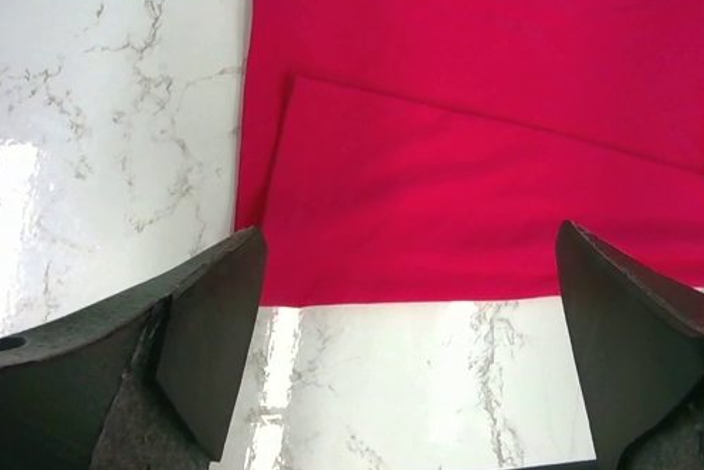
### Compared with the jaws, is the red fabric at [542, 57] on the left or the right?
Right.

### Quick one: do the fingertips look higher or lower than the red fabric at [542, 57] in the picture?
Lower.

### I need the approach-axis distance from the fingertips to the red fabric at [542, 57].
25.4 cm.

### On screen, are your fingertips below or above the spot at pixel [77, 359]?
Above.

